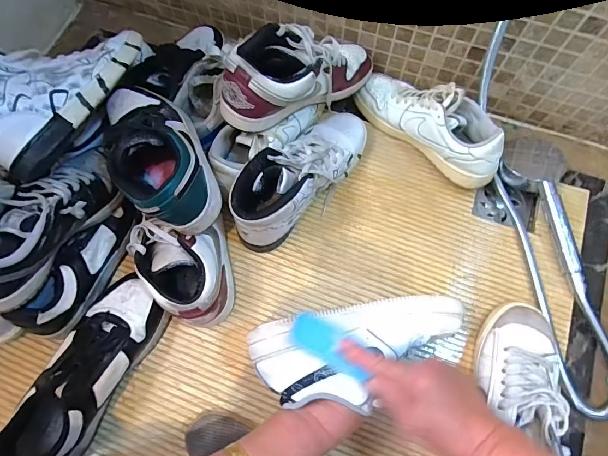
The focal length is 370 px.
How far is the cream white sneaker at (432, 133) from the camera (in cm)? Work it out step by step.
Opposite edges: (372, 74), (499, 165)
Real size parallel to the image plane: about 24.7 cm
Size in pixels = sqrt((499 - 372)^2 + (165 - 74)^2) = 156 px
Depth = focal length * real size / size in pixels = 370 * 24.7 / 156 = 58.6 cm
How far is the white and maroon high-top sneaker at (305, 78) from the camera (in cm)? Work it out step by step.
Opposite edges: (221, 114), (371, 57)
Real size parallel to the image plane: about 23.7 cm
Size in pixels = sqrt((371 - 221)^2 + (114 - 57)^2) = 160 px
Depth = focal length * real size / size in pixels = 370 * 23.7 / 160 = 54.8 cm
